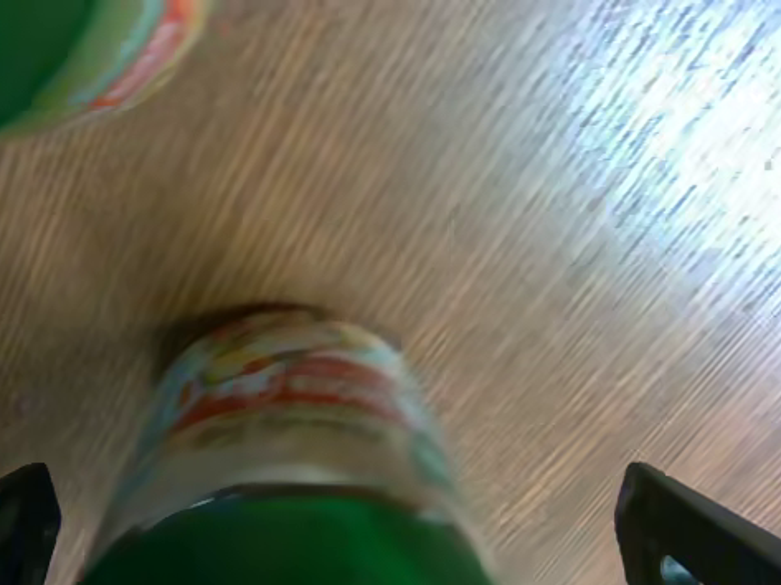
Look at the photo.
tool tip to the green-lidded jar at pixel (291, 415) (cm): 2
